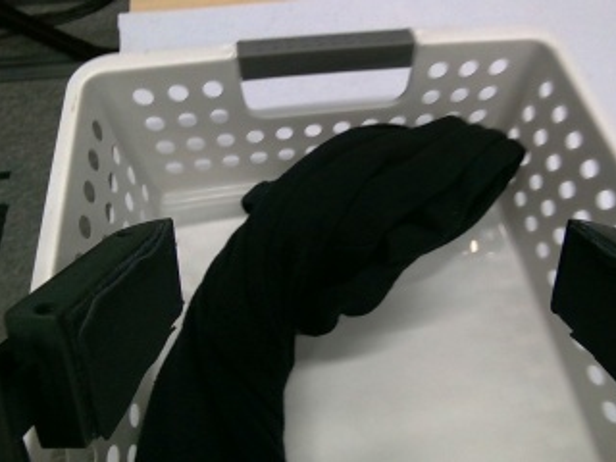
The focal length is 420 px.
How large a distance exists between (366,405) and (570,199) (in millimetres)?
130

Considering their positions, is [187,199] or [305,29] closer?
[187,199]

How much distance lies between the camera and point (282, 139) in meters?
0.219

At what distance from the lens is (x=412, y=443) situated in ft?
0.595

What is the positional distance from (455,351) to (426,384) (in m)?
0.022

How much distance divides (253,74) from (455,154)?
0.096m

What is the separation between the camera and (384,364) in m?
0.197

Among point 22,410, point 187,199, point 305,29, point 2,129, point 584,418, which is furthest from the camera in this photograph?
point 2,129

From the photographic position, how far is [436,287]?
0.700 ft

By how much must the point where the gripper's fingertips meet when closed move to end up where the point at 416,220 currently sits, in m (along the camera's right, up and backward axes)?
(0.027, 0.006, -0.060)

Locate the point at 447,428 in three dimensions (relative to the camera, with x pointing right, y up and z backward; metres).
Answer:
(0.063, -0.089, -0.184)

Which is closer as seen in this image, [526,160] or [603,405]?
[603,405]

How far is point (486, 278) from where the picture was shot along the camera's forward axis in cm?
21.5

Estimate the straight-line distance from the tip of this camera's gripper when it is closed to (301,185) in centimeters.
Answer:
6.6

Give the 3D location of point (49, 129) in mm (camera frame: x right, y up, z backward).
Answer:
(-645, 253, -1089)

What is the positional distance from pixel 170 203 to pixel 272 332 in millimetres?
117

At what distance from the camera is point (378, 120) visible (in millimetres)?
214

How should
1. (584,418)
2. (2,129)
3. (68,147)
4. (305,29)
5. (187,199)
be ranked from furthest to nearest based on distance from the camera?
(2,129) > (305,29) > (187,199) > (584,418) > (68,147)

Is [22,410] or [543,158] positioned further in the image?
[543,158]

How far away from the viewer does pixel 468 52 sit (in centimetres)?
18.5

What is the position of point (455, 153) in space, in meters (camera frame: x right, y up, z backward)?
(0.065, 0.034, -0.180)

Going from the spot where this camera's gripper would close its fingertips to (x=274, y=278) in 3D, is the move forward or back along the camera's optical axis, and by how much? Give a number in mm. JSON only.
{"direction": "forward", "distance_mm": 48}

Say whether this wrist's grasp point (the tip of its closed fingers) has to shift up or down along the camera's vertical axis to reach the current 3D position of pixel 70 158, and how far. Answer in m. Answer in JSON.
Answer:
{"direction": "up", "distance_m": 0.028}

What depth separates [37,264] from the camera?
133 mm

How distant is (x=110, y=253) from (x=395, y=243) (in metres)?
0.110

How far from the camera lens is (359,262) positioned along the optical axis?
0.536 ft

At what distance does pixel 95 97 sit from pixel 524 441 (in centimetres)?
23.8
